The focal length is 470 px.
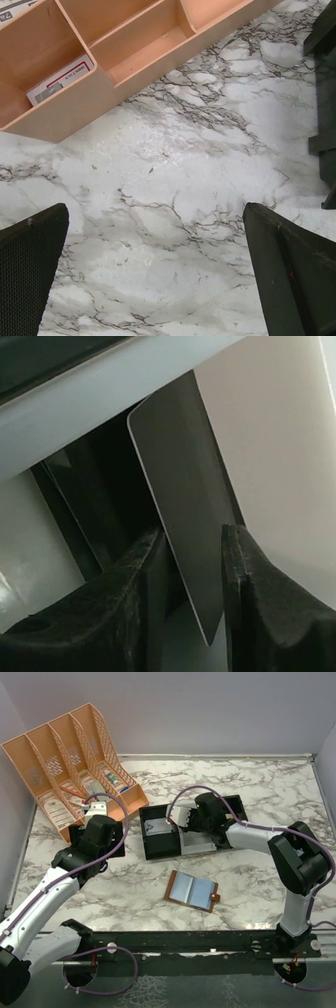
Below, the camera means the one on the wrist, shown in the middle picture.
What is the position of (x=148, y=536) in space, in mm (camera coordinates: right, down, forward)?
(-5, 9, 133)

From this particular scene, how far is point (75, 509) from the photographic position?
163 mm

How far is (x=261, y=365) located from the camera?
0.454ft

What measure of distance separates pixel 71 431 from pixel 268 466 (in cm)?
9.7

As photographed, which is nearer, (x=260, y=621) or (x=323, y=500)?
(x=260, y=621)

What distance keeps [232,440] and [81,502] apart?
0.192 ft

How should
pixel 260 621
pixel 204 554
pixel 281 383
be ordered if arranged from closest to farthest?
pixel 260 621, pixel 281 383, pixel 204 554

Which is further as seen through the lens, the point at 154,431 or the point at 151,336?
the point at 154,431

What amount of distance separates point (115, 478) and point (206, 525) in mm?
41

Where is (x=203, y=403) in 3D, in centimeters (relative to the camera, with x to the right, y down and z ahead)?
(1.3, -3.7, 17.3)

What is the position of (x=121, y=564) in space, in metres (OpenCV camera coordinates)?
(-0.010, 0.014, 0.109)

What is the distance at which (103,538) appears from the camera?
0.17 m

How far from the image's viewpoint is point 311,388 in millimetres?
131

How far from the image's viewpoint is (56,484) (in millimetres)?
159

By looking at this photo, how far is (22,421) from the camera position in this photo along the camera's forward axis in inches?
3.21

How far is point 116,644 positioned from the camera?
75 millimetres

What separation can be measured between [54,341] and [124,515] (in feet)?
0.31

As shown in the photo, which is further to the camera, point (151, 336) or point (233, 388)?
point (233, 388)

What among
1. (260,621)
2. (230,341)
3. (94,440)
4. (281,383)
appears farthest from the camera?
(94,440)

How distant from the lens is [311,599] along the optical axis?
86 millimetres

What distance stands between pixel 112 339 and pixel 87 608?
0.05 m

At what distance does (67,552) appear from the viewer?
175mm

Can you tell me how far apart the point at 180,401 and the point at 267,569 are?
3.31 inches
